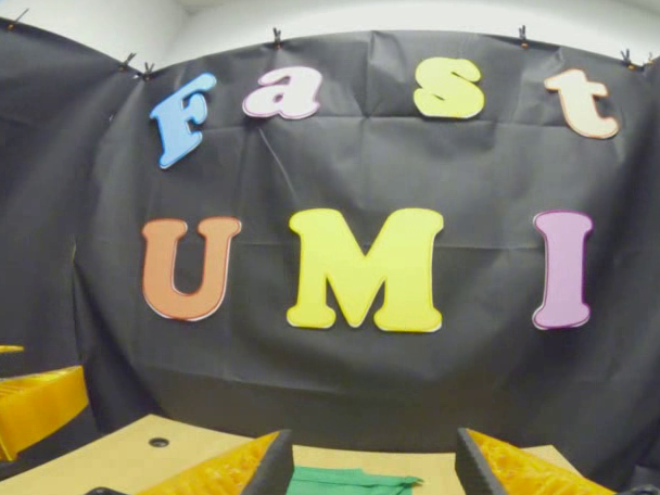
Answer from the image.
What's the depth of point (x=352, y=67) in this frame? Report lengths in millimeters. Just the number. 913
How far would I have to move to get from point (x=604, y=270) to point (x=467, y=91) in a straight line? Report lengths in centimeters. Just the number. 65.6
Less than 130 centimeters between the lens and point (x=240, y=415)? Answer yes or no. yes
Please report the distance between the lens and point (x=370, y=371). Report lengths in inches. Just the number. 28.8
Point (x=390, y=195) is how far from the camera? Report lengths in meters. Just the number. 0.810
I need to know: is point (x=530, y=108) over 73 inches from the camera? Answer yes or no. no
